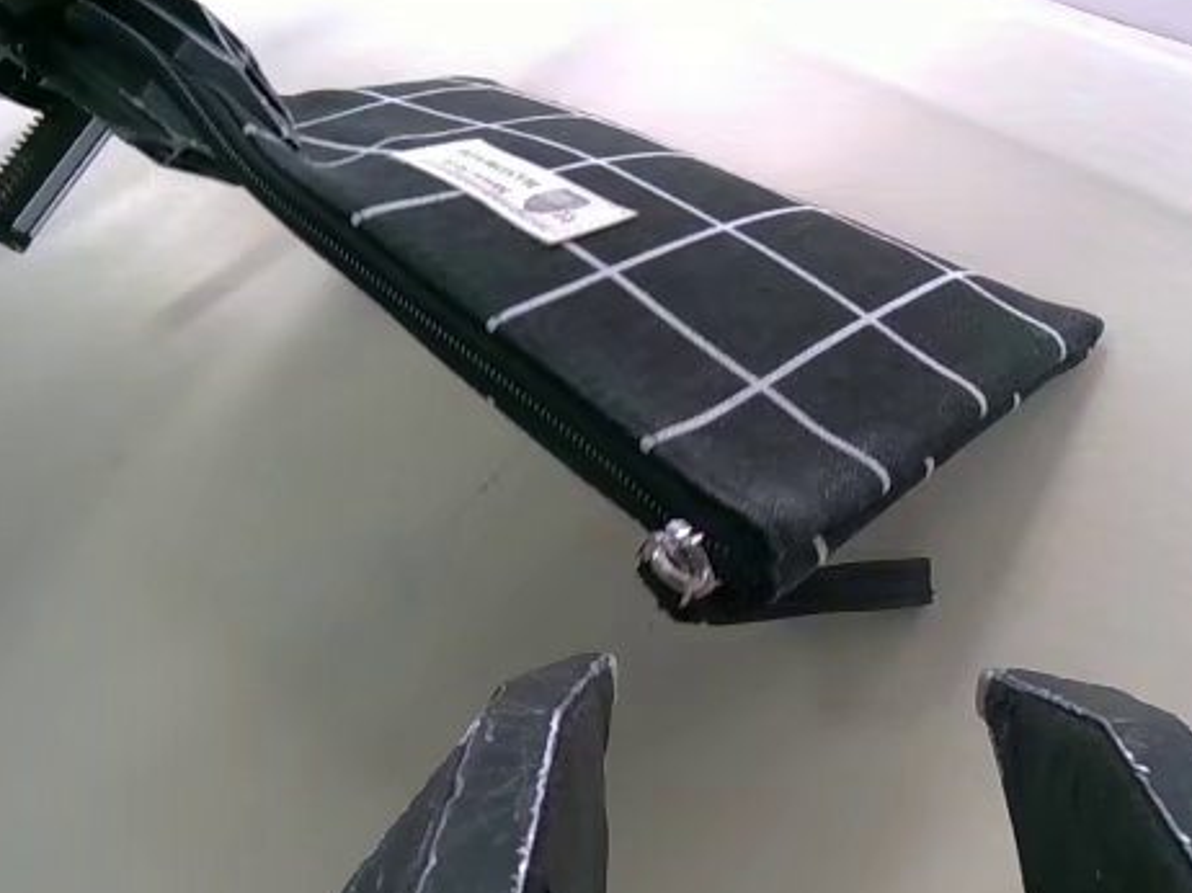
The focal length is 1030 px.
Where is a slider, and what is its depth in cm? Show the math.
Pixel: (677, 563)
Opposite edges: (655, 531), (707, 592)
Span in the image = sqrt((707 - 655)**2 + (592 - 531)**2) = 80 px
Real span ~ 1.1 cm
Distance = focal length * real span / span in the image = 1030 * 1.1 / 80 = 14.2 cm
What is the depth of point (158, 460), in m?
0.264
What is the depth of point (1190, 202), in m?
0.238
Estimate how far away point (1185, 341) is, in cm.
21.7
